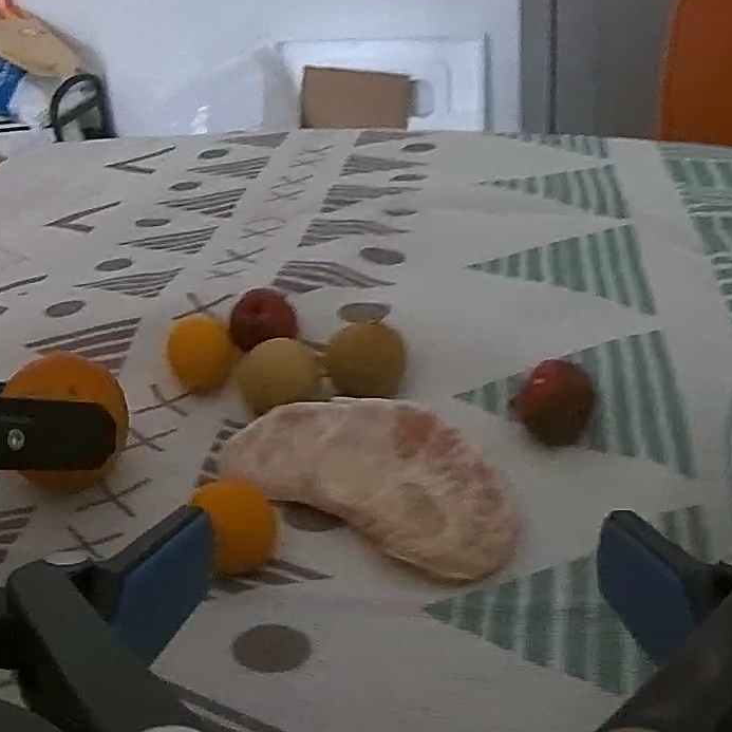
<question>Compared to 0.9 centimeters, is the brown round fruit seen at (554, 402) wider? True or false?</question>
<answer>true</answer>
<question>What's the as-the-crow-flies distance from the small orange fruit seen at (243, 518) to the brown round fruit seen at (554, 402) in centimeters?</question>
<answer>roughly 9.4 centimeters</answer>
